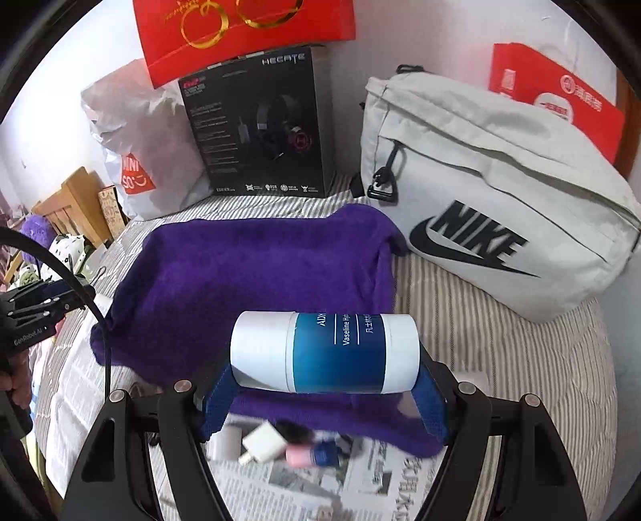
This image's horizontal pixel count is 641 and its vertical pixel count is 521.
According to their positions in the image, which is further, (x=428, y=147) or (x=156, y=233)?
(x=156, y=233)

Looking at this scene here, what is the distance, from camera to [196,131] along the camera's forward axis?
0.306m

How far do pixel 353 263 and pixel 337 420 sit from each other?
0.168m

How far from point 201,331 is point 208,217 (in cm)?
21.8

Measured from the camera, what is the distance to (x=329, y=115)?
1.033ft

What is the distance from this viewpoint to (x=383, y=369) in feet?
0.274

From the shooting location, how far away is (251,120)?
0.285 m

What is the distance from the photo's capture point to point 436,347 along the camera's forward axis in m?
0.211

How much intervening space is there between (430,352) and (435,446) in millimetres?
92

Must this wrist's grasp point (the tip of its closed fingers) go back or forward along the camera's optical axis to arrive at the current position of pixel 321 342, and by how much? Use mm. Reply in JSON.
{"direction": "back", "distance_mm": 44}

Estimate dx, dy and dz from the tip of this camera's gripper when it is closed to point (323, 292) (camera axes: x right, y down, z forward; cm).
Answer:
(-0.3, -1.6, 12.7)

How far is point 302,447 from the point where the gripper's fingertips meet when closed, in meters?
0.091

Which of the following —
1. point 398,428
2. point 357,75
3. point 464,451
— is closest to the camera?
point 464,451

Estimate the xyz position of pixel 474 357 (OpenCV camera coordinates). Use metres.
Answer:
(0.144, 0.083, 0.197)

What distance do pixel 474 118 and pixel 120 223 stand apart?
0.958 m

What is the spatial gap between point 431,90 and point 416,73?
5.3cm

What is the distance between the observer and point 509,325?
21.2 centimetres

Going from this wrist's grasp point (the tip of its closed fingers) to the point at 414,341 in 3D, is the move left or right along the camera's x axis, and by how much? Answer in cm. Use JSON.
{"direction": "right", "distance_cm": 3.2}

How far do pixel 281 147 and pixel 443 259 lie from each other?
262 mm

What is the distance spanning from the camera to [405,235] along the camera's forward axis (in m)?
0.261

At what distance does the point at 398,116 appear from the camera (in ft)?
0.675

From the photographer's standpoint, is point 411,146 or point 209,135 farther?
point 209,135

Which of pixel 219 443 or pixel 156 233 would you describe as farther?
pixel 156 233

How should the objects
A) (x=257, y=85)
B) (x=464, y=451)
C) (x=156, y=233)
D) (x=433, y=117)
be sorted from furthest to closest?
(x=156, y=233), (x=257, y=85), (x=433, y=117), (x=464, y=451)

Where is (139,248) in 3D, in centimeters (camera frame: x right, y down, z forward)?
(-33.4, -4.3, 34.8)

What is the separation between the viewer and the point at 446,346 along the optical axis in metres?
0.210

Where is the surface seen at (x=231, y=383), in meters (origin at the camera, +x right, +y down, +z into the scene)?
(-0.036, 0.043, 0.083)
